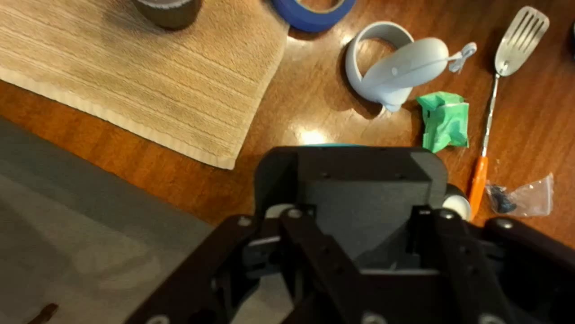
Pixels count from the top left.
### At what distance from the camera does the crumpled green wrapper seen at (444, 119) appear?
40.0 centimetres

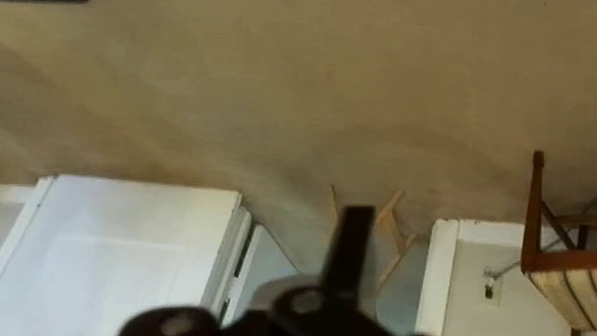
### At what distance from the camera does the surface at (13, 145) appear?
335.5 centimetres

